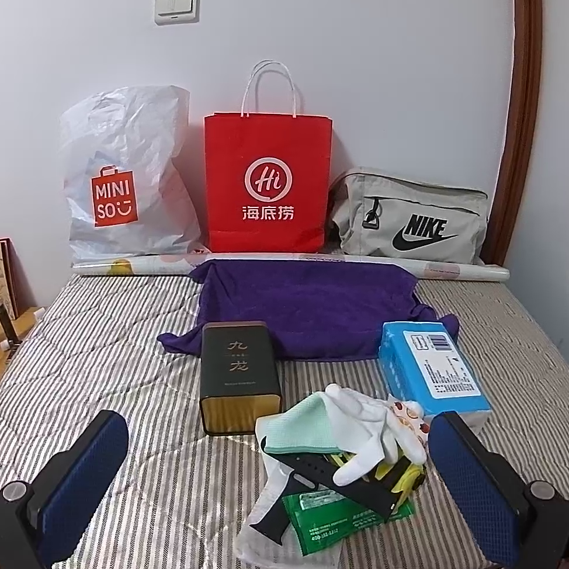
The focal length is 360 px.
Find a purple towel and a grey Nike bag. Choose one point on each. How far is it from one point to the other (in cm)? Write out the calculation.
Purple towel: at (322, 309), depth ≈ 55.7 cm
Grey Nike bag: at (384, 215), depth ≈ 66.1 cm
Difference across the image ≈ 23.0 cm
Depth difference = 66.1 - 55.7 = 10.4 cm
Total distance = √(difference across the image² + depth difference²) = √(23.0² + 10.4²) = 25.2 cm
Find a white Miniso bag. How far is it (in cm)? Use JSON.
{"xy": [121, 138], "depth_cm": 51.6}
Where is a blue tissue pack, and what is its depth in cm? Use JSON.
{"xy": [423, 365], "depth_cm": 38.0}
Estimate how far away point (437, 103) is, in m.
0.658
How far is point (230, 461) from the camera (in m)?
0.337
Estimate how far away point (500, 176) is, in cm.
75.1
